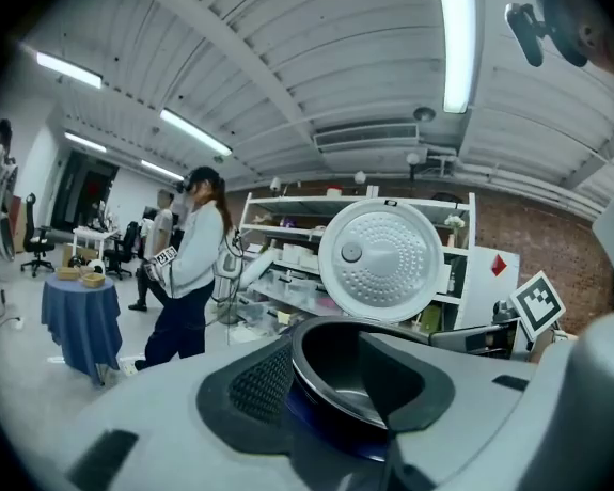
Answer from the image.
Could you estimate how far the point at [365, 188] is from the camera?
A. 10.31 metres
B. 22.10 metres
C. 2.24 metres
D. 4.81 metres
C.

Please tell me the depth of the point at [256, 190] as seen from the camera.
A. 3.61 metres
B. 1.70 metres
A.

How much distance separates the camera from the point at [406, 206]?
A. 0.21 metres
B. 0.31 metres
B.

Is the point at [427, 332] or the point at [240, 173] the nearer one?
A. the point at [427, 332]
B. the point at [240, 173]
A.

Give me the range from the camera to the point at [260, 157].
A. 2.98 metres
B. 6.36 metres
A.

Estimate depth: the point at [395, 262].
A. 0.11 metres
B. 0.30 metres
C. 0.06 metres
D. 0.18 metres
B.

